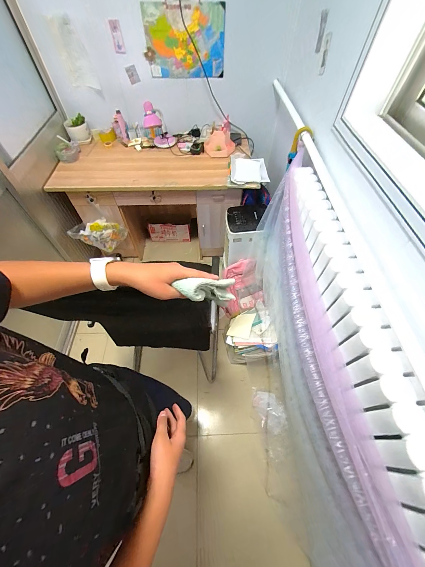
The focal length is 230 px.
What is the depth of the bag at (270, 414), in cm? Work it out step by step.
Endpoints: (258, 390), (275, 435)
True span ≈ 26.7 cm
Span in the image = √((275 − 258)² + (435 − 390)²) = 48 px
Depth = focal length × true span / span in the image = 230 × 26.7 / 48 = 127.9 cm
